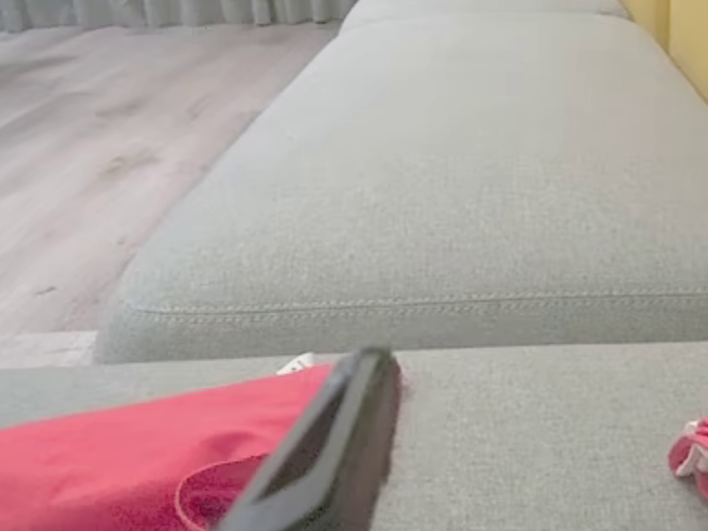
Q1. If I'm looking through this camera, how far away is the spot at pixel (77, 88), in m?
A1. 2.941 metres

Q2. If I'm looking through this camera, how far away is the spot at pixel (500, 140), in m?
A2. 0.853 metres

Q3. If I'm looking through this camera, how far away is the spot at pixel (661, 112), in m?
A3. 0.931 metres

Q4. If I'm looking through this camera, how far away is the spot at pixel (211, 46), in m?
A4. 3.427 metres

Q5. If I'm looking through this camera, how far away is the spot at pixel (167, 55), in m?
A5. 3.349 metres

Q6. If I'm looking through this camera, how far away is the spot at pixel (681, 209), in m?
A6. 0.681 metres

